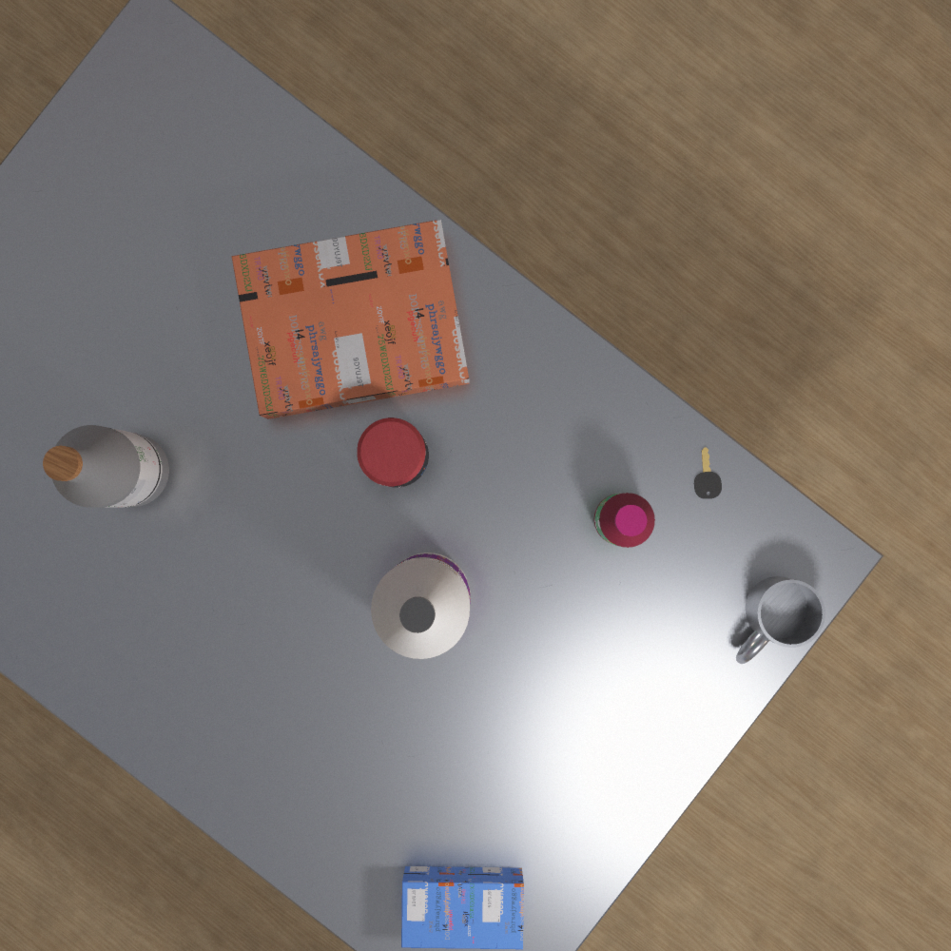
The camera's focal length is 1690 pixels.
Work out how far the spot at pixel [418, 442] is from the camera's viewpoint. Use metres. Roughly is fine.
1.6
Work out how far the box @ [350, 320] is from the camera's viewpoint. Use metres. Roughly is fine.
1.7
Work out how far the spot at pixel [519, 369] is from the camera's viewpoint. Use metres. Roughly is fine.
1.7
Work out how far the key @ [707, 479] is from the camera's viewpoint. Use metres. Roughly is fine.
1.7
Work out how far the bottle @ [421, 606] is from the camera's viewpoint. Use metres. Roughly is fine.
1.4
